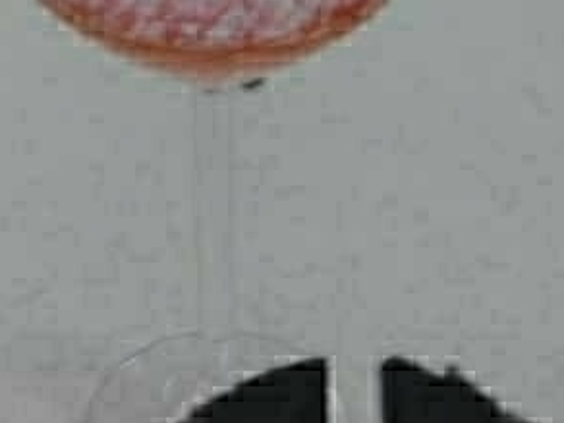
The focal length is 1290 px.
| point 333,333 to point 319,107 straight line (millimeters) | 124 |
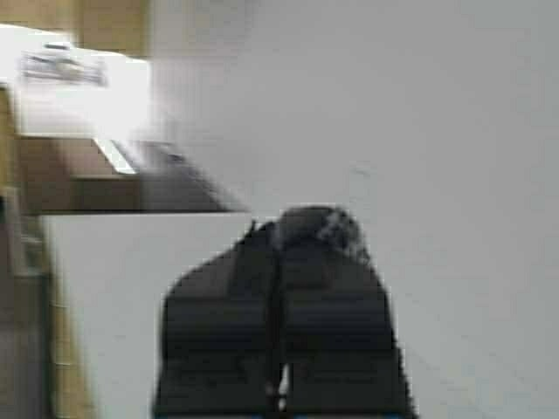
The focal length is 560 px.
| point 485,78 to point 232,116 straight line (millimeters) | 927 |
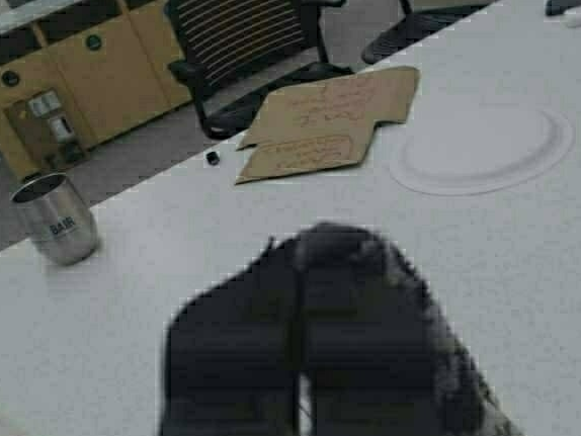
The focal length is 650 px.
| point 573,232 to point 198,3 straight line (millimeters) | 1524 |
